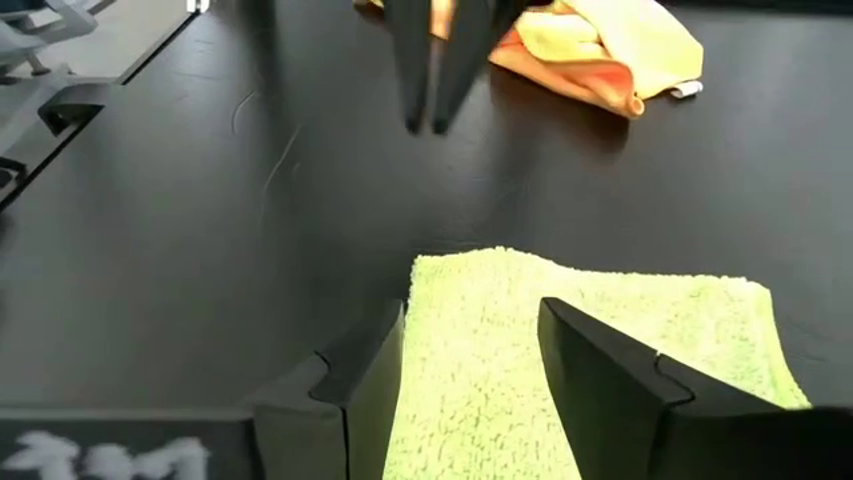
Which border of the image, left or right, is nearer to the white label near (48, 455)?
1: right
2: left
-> 2
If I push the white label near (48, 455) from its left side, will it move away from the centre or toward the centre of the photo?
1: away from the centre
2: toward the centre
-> 2
